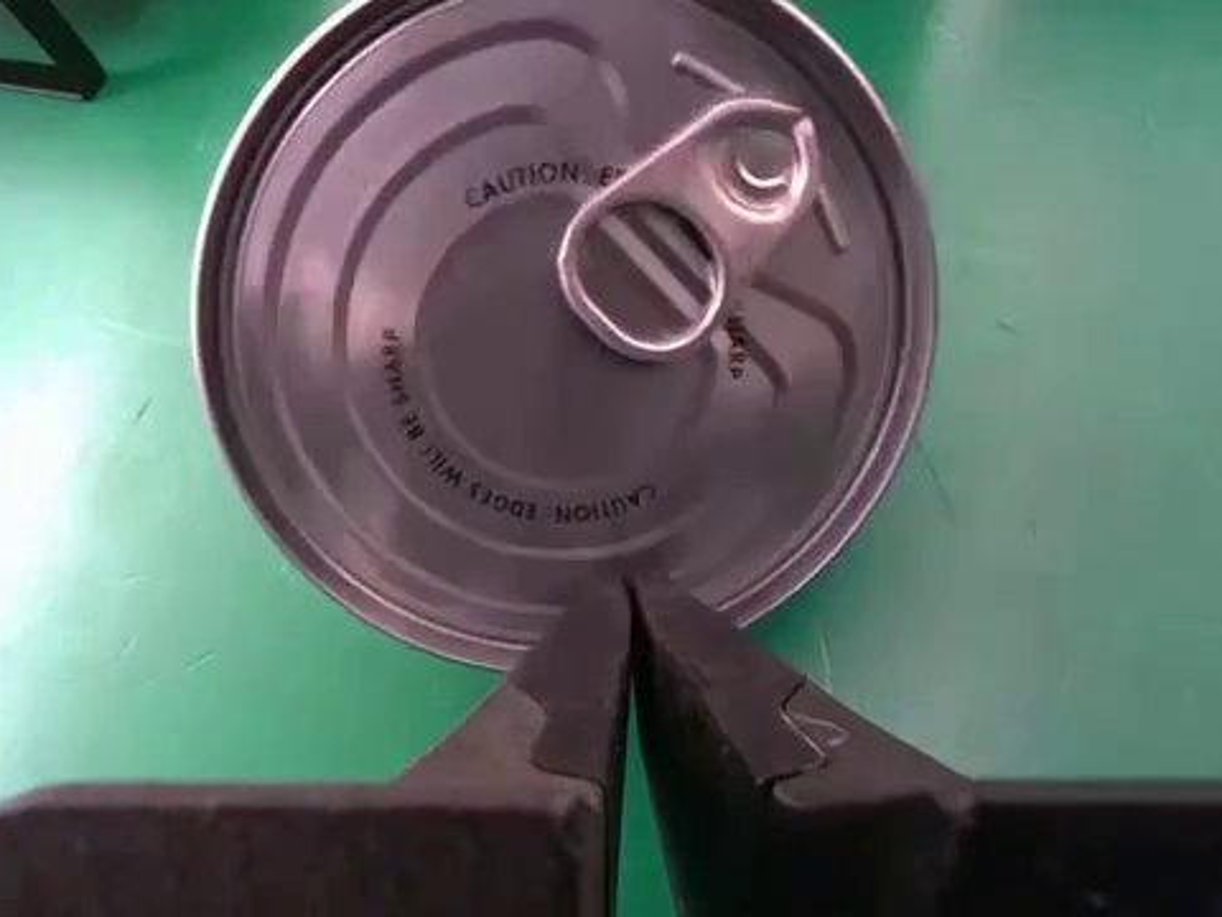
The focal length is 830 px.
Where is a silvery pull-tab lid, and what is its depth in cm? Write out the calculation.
Pixel: (561, 304)
Edge pixels: (194, 334), (933, 334)
Apparent size = 933 − 194 = 739 px
Actual size ≈ 9.3 cm
Depth = focal length × actual size ÷ apparent size = 830 × 9.3 ÷ 739 = 10.4 cm
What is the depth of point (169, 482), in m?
0.165
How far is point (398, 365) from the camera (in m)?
0.105
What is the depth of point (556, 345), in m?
0.105
